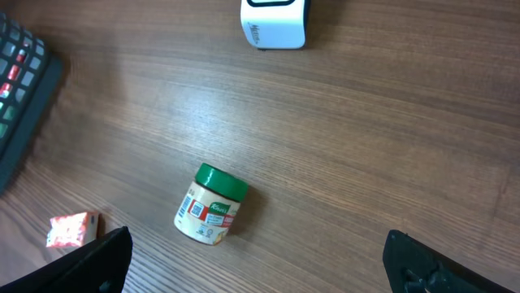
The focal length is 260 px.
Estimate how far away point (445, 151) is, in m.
0.30
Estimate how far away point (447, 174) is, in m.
0.29
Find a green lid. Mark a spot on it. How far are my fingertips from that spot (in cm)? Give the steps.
Where the fingertips would meet: at (257, 242), depth ≈ 9.5 cm
Green lid: at (212, 178), depth ≈ 30.3 cm
Forward = object depth - fingertip depth = 30.3 - 9.5 = 20.8 cm
Right of the fingertips ≈ -5.2 cm
Down from the fingertips ≈ 0.3 cm
Total distance = √(forward² + right² + down²) = √(20.8² + (-5.2)² + 0.3²) = 21.4 cm
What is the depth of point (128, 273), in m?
0.38
